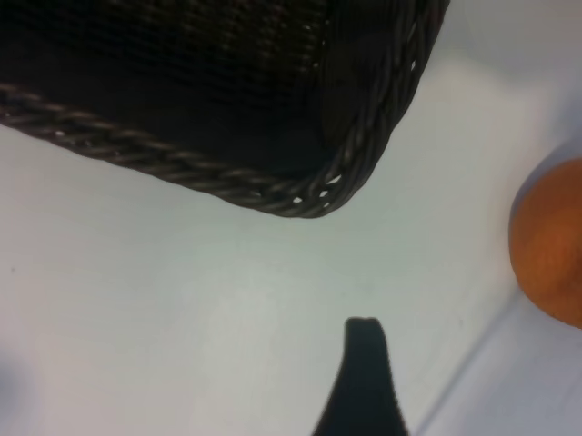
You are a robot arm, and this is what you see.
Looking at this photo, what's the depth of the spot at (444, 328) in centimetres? 26.4 cm
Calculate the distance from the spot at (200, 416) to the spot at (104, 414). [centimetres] 5.6 cm
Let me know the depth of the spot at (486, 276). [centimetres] 26.0 cm
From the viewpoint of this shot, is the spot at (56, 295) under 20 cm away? nope
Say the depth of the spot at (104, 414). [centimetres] 27.3 cm
